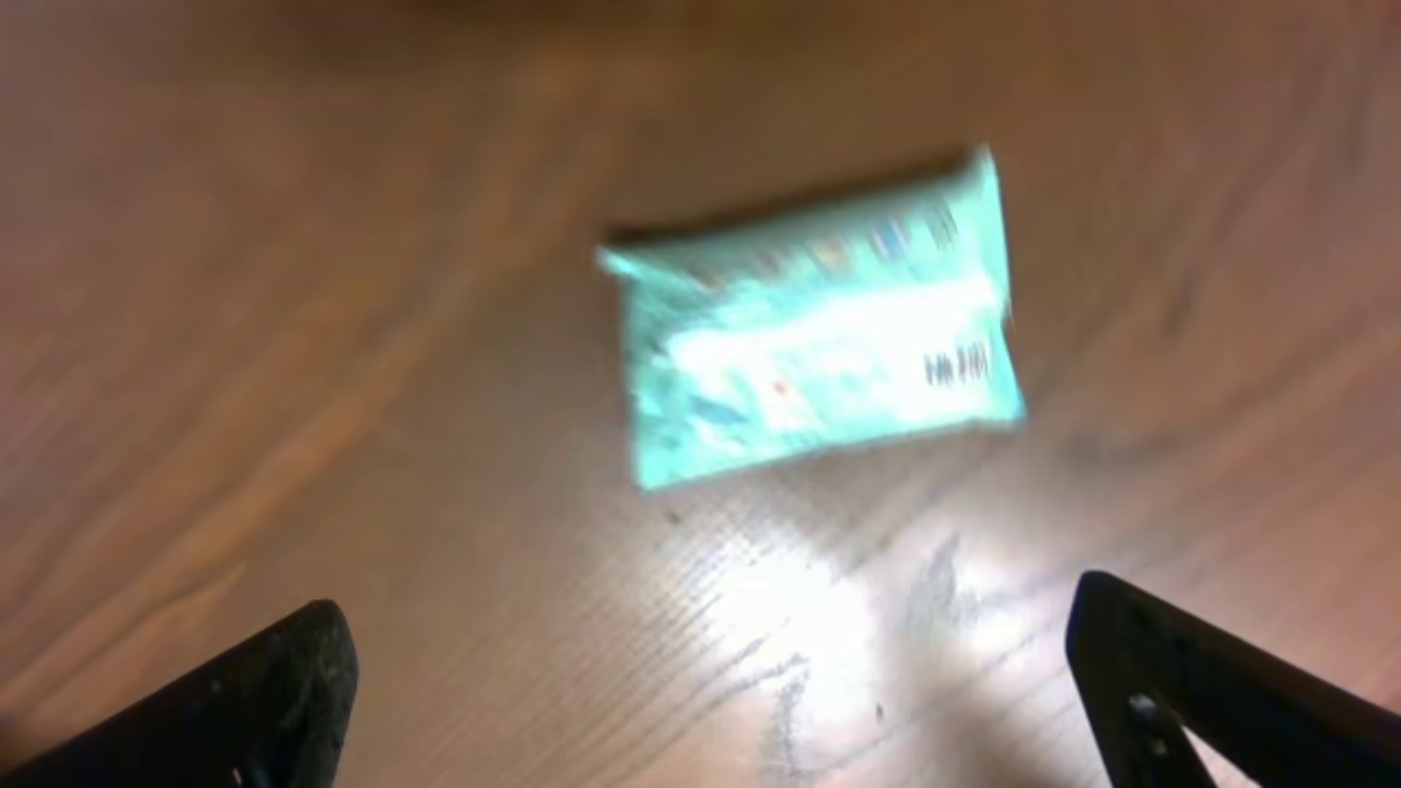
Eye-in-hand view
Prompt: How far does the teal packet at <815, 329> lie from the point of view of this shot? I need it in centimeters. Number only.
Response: 22.5

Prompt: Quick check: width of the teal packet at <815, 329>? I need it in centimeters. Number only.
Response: 8.6

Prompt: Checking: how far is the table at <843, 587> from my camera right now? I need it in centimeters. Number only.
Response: 26.6

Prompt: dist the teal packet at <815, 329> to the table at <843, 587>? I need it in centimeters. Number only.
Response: 10.4

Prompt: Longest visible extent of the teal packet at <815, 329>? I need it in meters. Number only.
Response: 0.128

